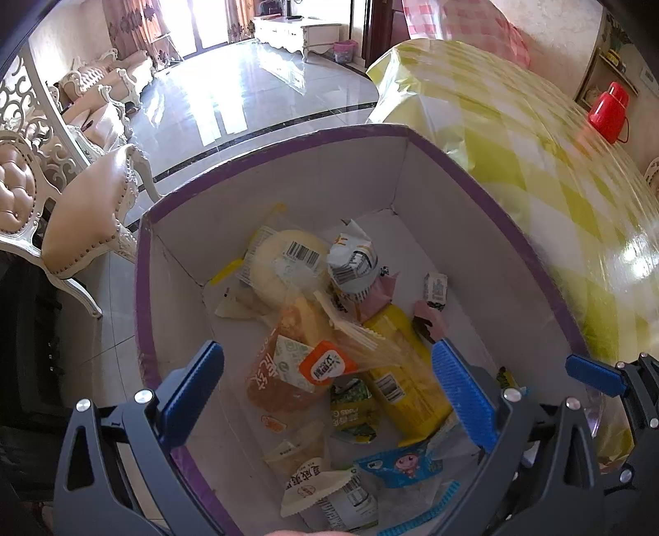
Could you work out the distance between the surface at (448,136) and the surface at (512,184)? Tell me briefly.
roughly 6.9 centimetres
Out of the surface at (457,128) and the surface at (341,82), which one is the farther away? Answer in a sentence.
The surface at (341,82) is the more distant one.
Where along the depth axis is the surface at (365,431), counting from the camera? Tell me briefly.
Roughly 15.5 centimetres from the viewpoint.
